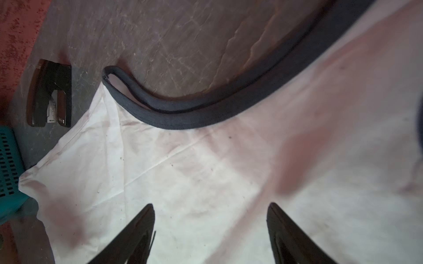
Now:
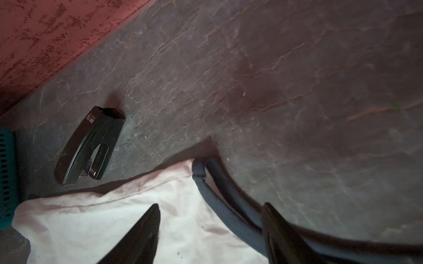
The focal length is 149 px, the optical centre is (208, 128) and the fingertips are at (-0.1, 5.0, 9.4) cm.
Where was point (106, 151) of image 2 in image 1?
[65, 98]
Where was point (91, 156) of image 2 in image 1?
[51, 101]
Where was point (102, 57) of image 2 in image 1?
[48, 27]
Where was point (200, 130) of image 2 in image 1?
[115, 43]
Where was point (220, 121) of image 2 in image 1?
[124, 27]
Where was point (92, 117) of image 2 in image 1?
[39, 64]
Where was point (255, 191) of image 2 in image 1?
[154, 67]
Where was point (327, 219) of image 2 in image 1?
[196, 58]
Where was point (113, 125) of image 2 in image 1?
[60, 70]
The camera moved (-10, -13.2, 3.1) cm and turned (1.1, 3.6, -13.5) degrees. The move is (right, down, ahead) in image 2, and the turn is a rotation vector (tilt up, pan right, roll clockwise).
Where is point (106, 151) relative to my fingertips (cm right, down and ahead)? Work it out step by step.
Match in image 1: (65, 98)
Lens distortion: small
With the camera's turn undone = (65, 98) rotated by (-1.1, -3.6, 13.5) degrees = (58, 64)
Disparity in y = 64 - 151 = -87 px
Pixels from centre = 64 - 128 = -64 px
Depth = (focal length · move down - pixels from centre · move ahead) / disparity = (149 · (-13.2) - (-64) · 3.1) / (-87) = (-1966.8 - (-198.4)) / (-87) = -1768.4 / (-87) = 20.3 cm
Right of the camera ≈ -13.9 cm
Down from the camera ≈ 2.9 cm
From the fingertips = (right, down, depth) - fingertips = (-13.9, 2.9, 20.3) - (-0.1, 5.0, 9.4) = (-13.8, -2.1, 10.9) cm
Between the fingers? no
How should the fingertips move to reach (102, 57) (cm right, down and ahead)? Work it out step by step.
Match in image 1: (48, 27)
Lens distortion: small
With the camera's turn undone = (48, 27) rotated by (-1.1, -3.6, 13.5) degrees = (59, -13)
Disparity in y = -13 - 57 = -70 px
Pixels from centre = -13 - 128 = -141 px
Depth = (focal length · move down - pixels from centre · move ahead) / disparity = (149 · (-13.2) - (-141) · 3.1) / (-70) = (-1966.8 - (-437.1)) / (-70) = -1529.7 / (-70) = 21.9 cm
Right of the camera ≈ -15.7 cm
Down from the camera ≈ -9.9 cm
From the fingertips = (right, down, depth) - fingertips = (-15.7, -9.9, 21.9) - (-0.1, 5.0, 9.4) = (-15.6, -14.9, 12.5) cm
Between the fingers? no
